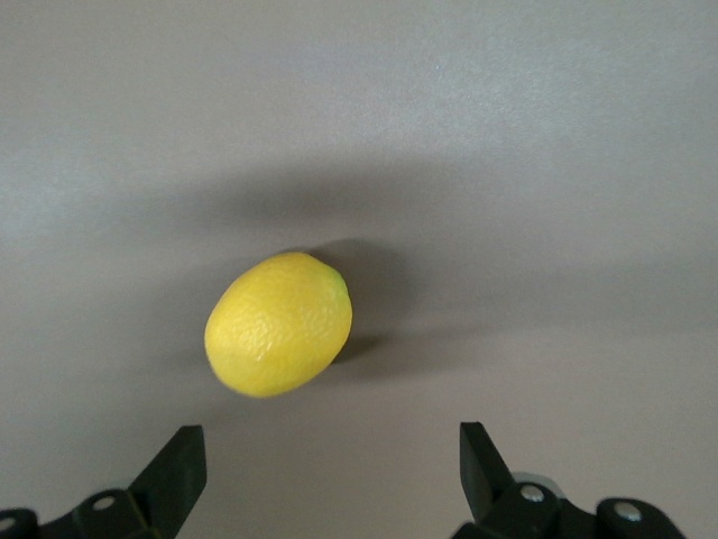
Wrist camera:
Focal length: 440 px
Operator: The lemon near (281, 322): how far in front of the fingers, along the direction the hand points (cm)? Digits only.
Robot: 3.8
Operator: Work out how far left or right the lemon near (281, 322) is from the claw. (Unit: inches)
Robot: left: 1.0
